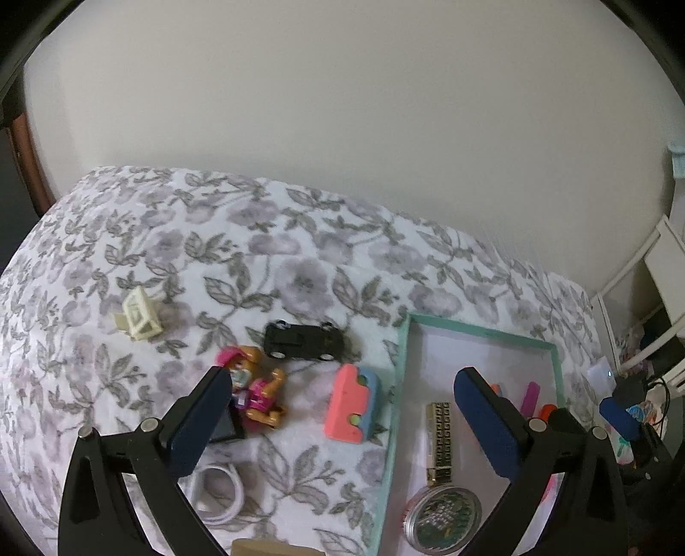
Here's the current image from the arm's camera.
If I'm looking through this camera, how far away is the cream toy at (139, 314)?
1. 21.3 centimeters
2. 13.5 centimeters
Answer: 1
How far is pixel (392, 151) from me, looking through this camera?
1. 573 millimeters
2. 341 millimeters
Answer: 2
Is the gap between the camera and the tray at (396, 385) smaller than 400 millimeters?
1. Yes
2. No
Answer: 1
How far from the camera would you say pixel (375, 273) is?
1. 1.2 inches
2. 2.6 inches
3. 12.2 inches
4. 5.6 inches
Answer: 3
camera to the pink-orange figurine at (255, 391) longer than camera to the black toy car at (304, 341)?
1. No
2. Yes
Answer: 1
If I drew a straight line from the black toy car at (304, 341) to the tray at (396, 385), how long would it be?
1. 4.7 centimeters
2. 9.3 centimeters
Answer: 2
